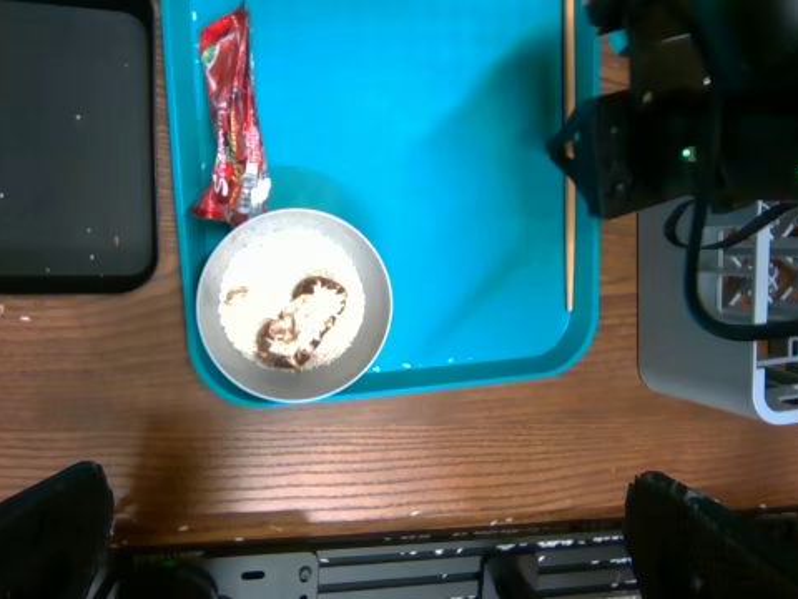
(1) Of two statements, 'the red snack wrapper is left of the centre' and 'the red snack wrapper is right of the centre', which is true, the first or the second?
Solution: The first.
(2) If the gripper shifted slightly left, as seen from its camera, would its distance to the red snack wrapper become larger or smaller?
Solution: Smaller.
